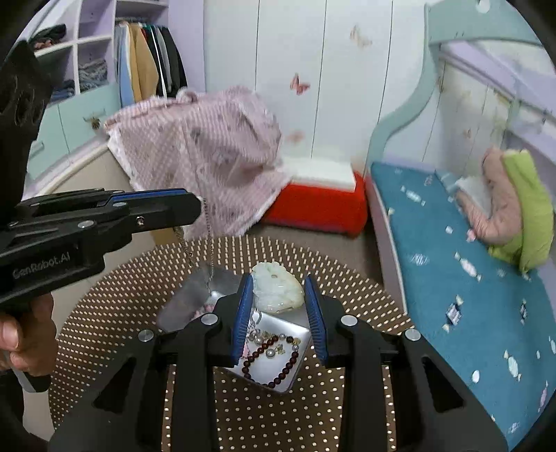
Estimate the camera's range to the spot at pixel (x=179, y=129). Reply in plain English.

Depth: 62.4 centimeters.

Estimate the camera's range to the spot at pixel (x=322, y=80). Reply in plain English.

Depth: 104.6 centimeters.

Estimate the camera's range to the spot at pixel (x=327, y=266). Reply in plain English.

Depth: 31.2 centimeters.

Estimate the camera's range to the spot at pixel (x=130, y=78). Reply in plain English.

Depth: 66.8 centimeters.

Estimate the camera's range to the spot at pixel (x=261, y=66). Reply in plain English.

Depth: 104.1 centimeters.

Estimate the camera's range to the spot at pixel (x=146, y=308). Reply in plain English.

Depth: 24.4 centimeters.

